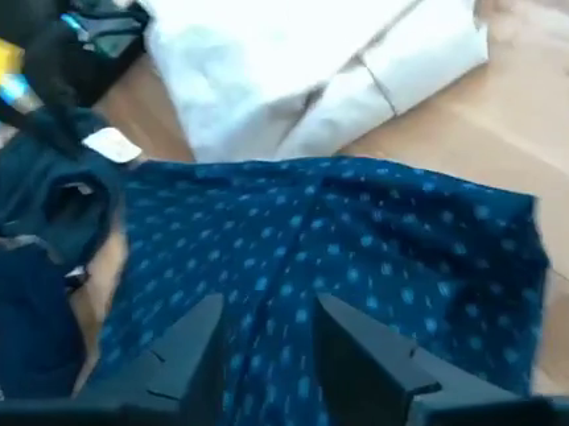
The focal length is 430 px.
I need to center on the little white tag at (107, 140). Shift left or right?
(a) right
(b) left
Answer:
b
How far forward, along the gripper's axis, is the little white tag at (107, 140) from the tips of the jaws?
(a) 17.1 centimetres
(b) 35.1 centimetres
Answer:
b
